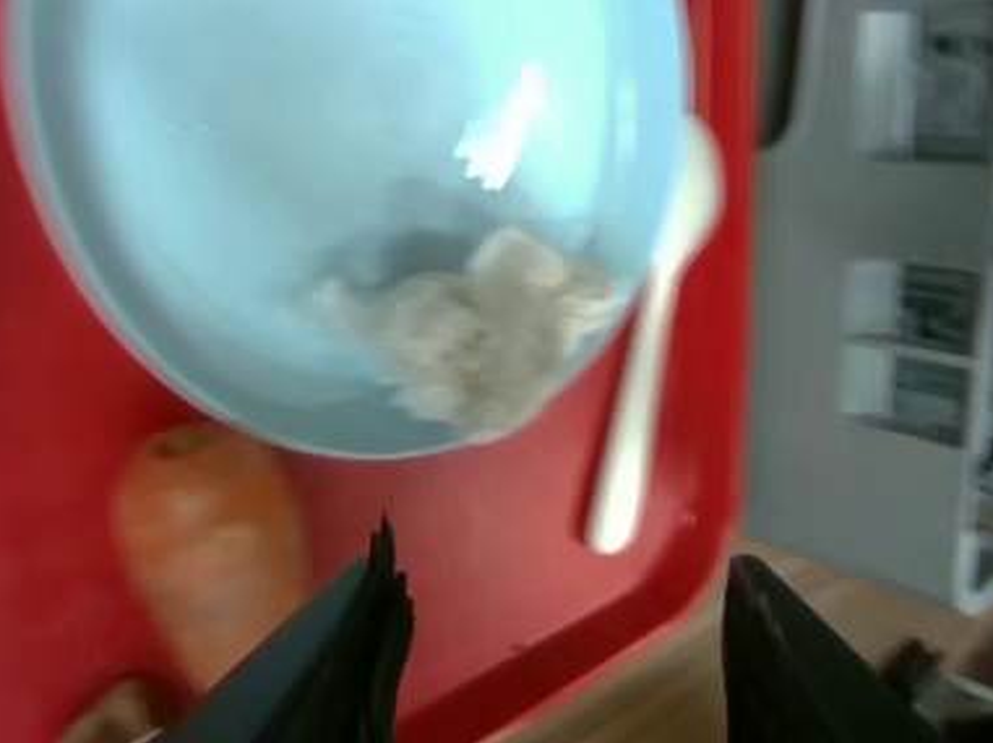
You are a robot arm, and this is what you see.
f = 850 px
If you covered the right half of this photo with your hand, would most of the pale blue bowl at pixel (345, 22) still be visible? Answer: Yes
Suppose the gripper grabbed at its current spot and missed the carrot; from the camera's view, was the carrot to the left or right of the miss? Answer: Left
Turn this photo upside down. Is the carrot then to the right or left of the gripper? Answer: Right
